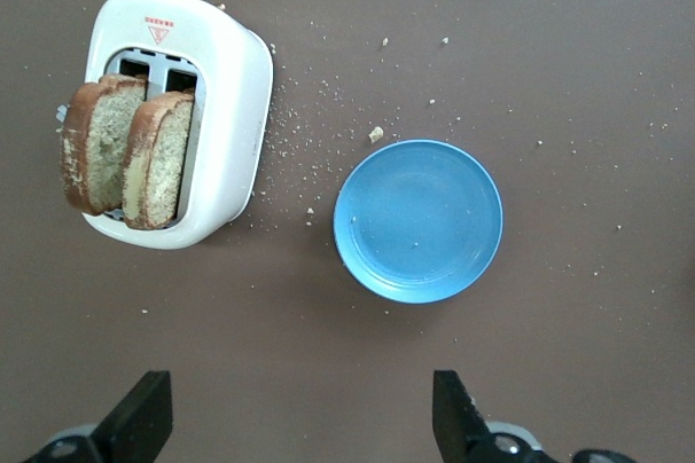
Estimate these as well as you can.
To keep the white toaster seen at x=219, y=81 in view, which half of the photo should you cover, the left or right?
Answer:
right
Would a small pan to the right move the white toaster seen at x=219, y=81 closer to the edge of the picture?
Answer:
yes
